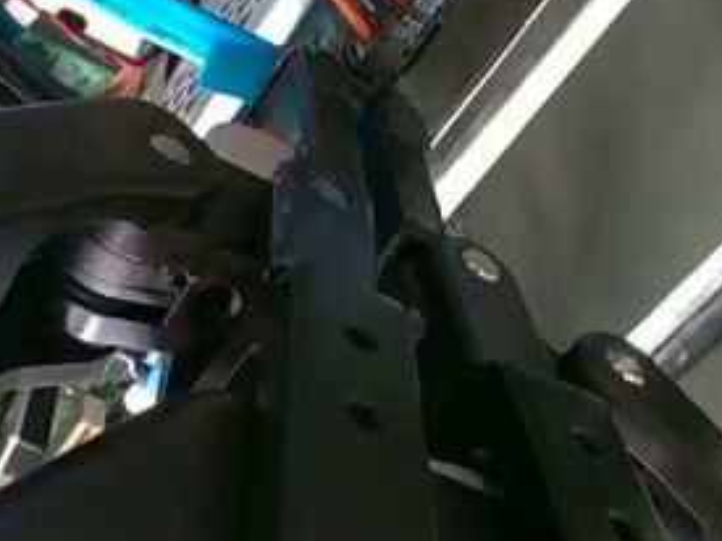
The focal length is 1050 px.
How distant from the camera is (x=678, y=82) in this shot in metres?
0.233

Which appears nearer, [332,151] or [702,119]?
[332,151]

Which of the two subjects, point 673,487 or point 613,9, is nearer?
point 673,487

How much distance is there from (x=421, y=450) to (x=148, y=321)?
0.037 metres

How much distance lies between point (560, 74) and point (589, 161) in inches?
3.73

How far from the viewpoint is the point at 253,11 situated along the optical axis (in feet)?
0.574

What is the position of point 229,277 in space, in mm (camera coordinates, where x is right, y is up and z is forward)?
(-14, -1, 108)

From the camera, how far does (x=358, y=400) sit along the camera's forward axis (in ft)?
0.278

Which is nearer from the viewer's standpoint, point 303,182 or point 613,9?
point 303,182

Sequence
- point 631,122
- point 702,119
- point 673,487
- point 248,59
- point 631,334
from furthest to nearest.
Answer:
1. point 631,122
2. point 702,119
3. point 631,334
4. point 248,59
5. point 673,487

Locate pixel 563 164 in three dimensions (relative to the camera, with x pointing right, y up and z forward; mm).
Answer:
(50, 27, 266)

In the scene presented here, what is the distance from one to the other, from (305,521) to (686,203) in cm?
16.1

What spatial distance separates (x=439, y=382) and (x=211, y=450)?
0.038m

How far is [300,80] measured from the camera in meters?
0.141

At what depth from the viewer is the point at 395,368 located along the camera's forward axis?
91mm

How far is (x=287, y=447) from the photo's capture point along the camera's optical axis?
0.249 feet

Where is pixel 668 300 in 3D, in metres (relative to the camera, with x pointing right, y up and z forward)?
(0.051, -0.005, 0.179)

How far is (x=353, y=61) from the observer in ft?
0.508

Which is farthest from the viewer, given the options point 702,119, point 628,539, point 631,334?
point 702,119

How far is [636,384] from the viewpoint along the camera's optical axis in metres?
0.120

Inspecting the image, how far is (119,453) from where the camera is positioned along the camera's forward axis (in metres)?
0.077

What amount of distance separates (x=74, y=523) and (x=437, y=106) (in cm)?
11.2
